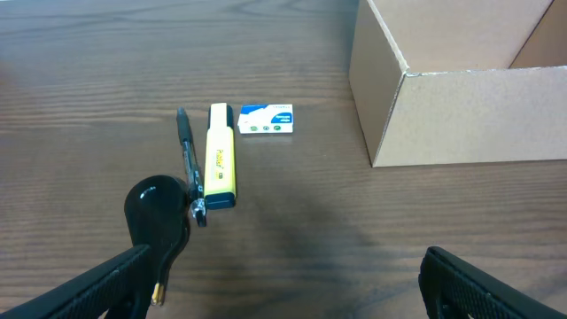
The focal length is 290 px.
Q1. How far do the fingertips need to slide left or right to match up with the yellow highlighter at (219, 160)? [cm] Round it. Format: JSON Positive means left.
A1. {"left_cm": 6}

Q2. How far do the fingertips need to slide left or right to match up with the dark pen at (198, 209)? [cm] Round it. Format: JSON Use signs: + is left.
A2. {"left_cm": 7}

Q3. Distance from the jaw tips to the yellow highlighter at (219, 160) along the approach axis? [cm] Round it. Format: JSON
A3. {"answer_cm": 15}

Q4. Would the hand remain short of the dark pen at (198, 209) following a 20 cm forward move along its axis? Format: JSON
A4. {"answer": false}

